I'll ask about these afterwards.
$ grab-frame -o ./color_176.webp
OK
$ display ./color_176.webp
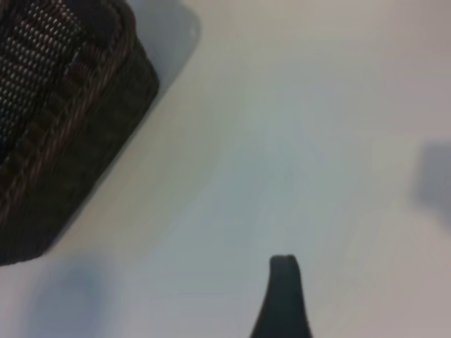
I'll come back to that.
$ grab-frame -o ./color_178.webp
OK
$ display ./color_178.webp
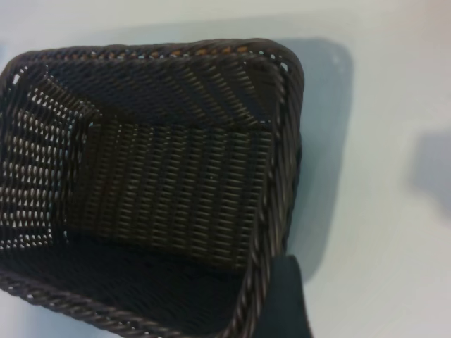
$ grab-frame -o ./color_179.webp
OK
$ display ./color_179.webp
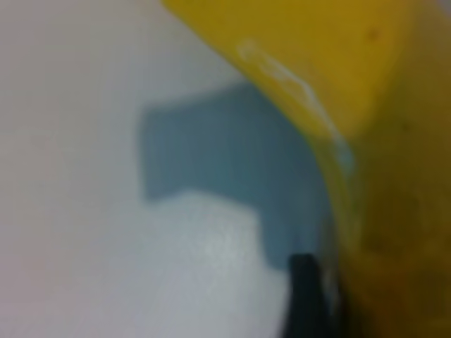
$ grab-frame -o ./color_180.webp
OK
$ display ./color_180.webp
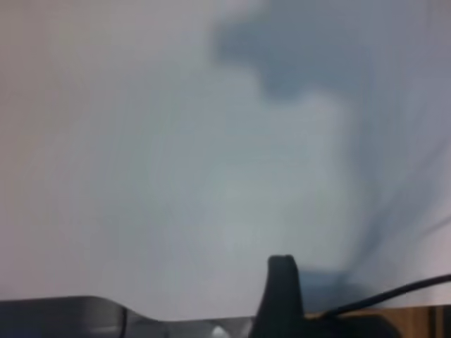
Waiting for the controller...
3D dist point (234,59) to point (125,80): 9.5 cm
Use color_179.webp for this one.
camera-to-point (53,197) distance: 16.7 cm
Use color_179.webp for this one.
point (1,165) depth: 16.4 cm
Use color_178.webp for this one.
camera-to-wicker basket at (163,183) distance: 37.0 cm
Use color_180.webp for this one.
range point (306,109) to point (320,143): 3.3 cm
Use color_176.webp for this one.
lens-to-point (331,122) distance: 34.0 cm
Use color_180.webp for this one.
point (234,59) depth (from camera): 30.1 cm
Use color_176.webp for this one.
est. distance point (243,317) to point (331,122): 19.2 cm
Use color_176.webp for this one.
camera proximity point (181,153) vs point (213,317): Point (213,317)
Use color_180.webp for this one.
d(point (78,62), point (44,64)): 3.0 cm
